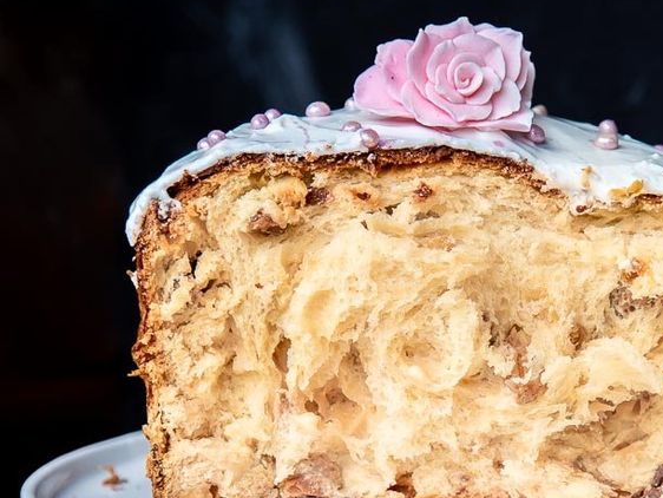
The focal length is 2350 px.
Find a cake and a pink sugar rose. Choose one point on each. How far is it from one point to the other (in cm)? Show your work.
Cake: at (452, 310), depth ≈ 58.3 cm
Pink sugar rose: at (452, 79), depth ≈ 57.2 cm
Offset across the image ≈ 5.6 cm
Depth offset = 58.3 − 57.2 = 1.1 cm
Distance = √(offset across the image² + depth offset²) = √(5.6² + 1.1²) = 5.7 cm
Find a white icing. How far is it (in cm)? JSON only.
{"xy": [549, 161], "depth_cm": 57.7}
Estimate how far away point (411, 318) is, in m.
0.584
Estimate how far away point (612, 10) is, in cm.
74.3
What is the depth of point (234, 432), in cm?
59.2
